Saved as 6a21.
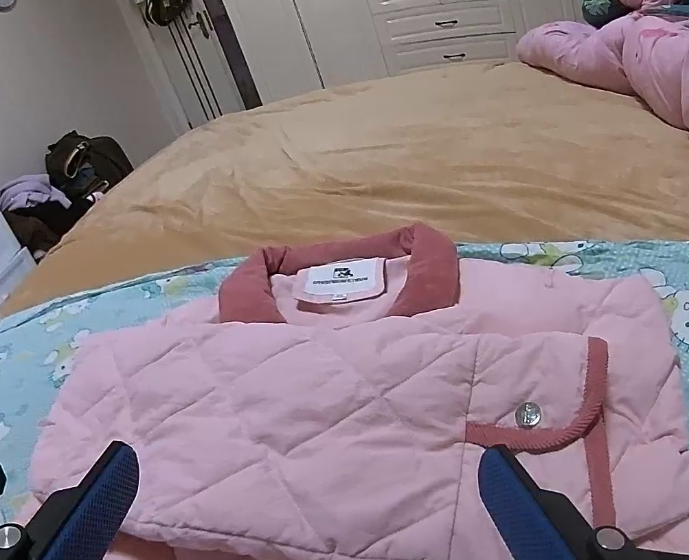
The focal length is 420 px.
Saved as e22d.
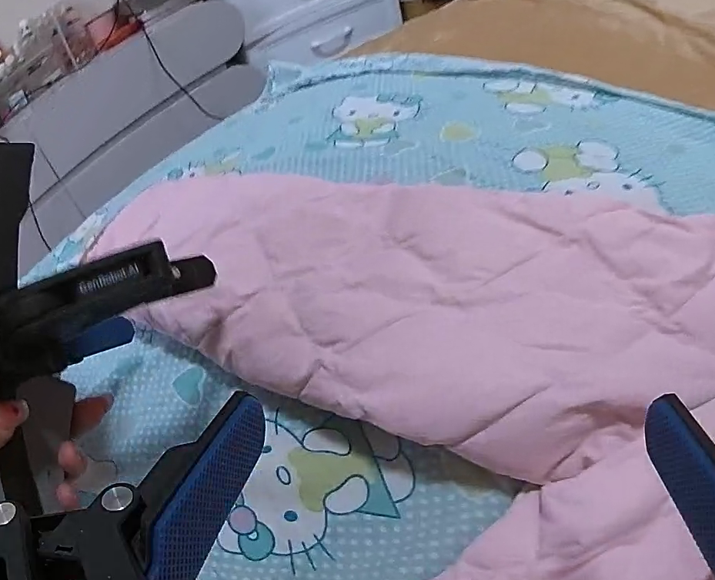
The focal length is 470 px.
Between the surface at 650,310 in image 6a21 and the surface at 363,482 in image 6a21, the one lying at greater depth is the surface at 650,310 in image 6a21.
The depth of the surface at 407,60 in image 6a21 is 2217 millimeters.
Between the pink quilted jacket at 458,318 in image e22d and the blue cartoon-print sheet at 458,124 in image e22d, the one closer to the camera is the pink quilted jacket.
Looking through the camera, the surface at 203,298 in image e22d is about 299 millimeters away.
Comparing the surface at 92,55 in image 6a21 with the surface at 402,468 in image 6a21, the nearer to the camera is the surface at 402,468 in image 6a21.
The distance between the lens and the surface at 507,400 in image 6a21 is 213 millimeters.
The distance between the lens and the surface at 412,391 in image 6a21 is 227 millimeters.
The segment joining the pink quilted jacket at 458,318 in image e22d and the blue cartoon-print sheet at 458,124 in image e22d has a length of 254 millimeters.
